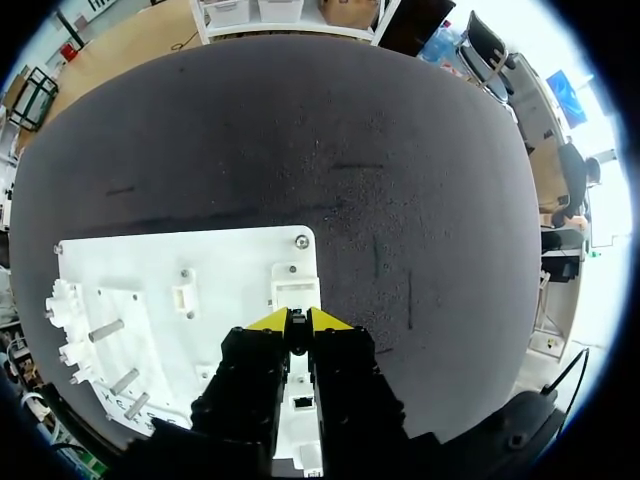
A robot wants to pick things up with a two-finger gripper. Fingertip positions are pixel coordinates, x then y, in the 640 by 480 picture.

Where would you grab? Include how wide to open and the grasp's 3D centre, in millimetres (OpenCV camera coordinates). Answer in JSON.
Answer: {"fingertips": [[168, 297], [208, 300]], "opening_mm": 34, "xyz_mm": [-88, 48, 131]}

